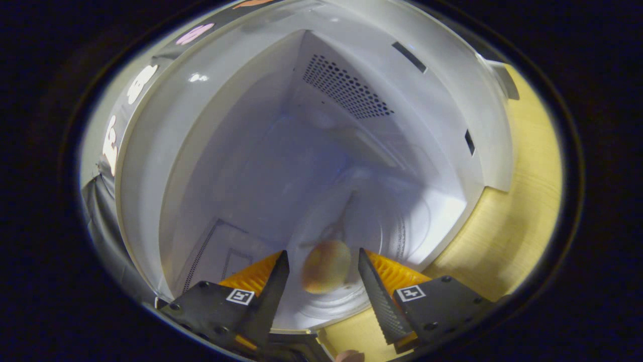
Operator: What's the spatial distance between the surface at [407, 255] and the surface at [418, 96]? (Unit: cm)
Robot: 14.5
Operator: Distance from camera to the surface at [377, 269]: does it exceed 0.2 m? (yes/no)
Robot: No
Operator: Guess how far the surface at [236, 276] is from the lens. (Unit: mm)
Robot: 79
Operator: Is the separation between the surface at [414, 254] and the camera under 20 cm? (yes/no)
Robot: Yes
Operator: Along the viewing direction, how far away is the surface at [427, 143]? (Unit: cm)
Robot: 8.2
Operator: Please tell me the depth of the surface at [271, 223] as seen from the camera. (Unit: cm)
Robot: 26.3
